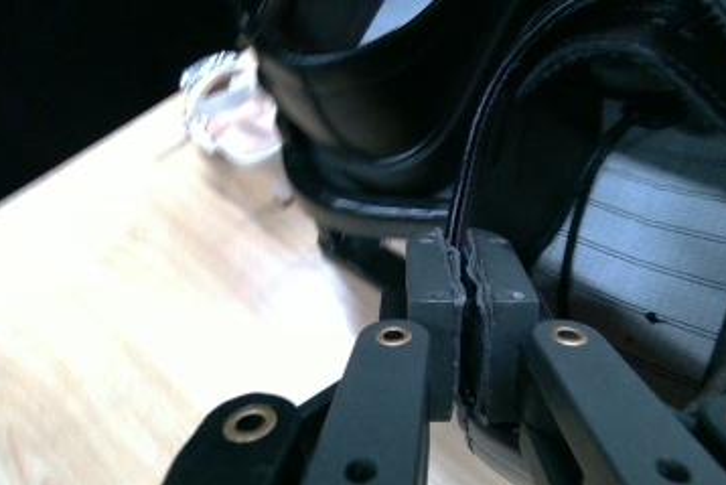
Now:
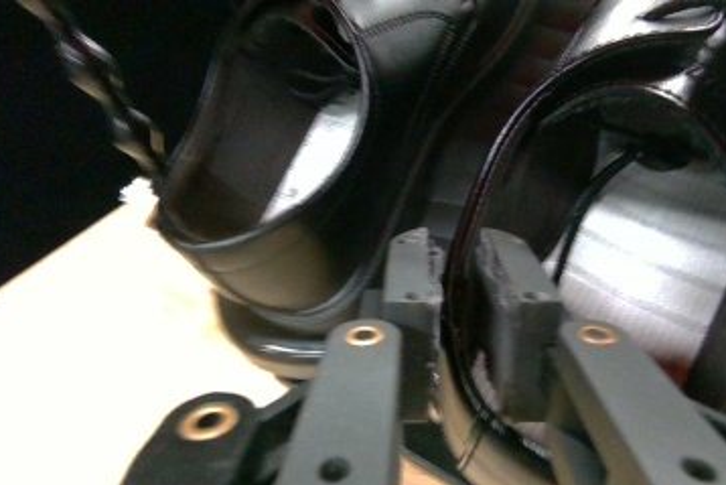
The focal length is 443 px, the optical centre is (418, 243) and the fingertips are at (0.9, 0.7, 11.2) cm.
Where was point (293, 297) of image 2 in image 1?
[373, 141]
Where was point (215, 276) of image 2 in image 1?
[313, 100]
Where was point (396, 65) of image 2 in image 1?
out of view
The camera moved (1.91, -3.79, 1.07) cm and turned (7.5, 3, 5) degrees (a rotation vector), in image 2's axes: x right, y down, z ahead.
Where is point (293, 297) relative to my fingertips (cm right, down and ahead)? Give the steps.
Same point in image 1: (373, 141)
Lens distortion: small
With the camera's turn undone = (373, 141) rotated by (-7.5, -3, -5) degrees = (344, 205)
Shift in y = 205 − 297 = -92 px
Pixels from centre = 205 − 243 = -38 px
Depth = (focal length × move down − pixels from centre × move ahead) ÷ shift = (443 × (-3.79) − (-38) × 1.07) ÷ (-92) = (-1678.97 − (-40.66)) ÷ (-92) = -1638.31 ÷ (-92) = 17.8 cm
Right of the camera = (x − centre x) × depth ÷ focal length = (293 − 418) × 17.8 ÷ 443 = -5.0 cm
Down from the camera = (y − centre y) × depth ÷ focal length = (297 − 243) × 17.8 ÷ 443 = 2.2 cm
Offset = (right, down, depth) − fingertips = (-5.0, 2.2, 17.8) − (0.9, 0.7, 11.2) = (-5.9, 1.5, 6.6) cm
Between the fingers? no
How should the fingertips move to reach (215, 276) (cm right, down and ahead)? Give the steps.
Same point in image 1: (313, 100)
Lens distortion: small
With the camera's turn undone = (313, 100) rotated by (-7.5, -3, -5) degrees = (282, 171)
Shift in y = 171 − 276 = -105 px
Pixels from centre = 171 − 243 = -72 px
Depth = (focal length × move down − pixels from centre × move ahead) ÷ shift = (443 × (-3.79) − (-72) × 1.07) ÷ (-105) = (-1678.97 − (-77.04)) ÷ (-105) = -1601.93 ÷ (-105) = 15.3 cm
Right of the camera = (x − centre x) × depth ÷ focal length = (215 − 418) × 15.3 ÷ 443 = -7.0 cm
Down from the camera = (y − centre y) × depth ÷ focal length = (276 − 243) × 15.3 ÷ 443 = 1.1 cm
Offset = (right, down, depth) − fingertips = (-7.0, 1.1, 15.3) − (0.9, 0.7, 11.2) = (-7.9, 0.4, 4.1) cm
Between the fingers? no
